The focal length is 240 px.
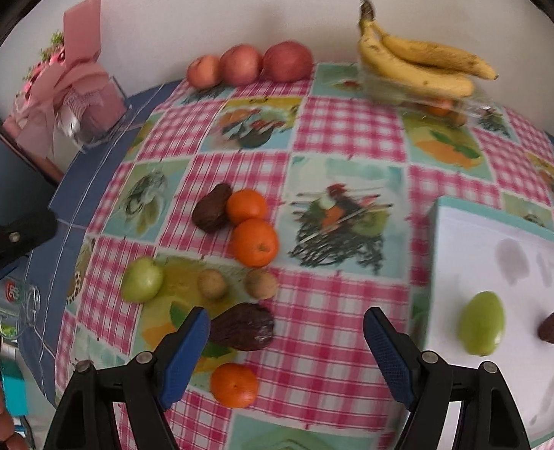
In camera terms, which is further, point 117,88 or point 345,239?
point 117,88

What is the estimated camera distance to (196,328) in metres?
0.090

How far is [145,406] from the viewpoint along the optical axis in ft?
0.144

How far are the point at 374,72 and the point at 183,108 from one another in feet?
0.969

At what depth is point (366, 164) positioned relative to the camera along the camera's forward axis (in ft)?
0.708

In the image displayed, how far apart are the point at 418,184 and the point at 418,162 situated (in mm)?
28

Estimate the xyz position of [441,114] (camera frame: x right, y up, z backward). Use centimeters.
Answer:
(21.3, 15.3, -22.8)

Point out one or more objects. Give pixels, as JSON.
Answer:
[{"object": "bananas", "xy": [419, 64]}, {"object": "green fruit", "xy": [482, 323]}, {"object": "white tray", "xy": [507, 260]}]

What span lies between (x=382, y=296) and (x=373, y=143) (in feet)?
0.516

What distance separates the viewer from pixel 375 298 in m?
0.163

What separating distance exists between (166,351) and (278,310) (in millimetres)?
114

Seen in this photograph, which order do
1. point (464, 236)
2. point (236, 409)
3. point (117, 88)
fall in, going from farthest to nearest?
point (117, 88) > point (464, 236) > point (236, 409)

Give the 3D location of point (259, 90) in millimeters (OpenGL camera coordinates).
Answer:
(-28, 212, -324)

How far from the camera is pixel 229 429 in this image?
5.17 inches

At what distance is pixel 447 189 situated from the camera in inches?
7.31

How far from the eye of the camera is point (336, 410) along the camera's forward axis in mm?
129

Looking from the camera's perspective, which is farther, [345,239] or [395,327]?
[345,239]

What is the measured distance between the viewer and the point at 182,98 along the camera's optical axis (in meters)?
0.366
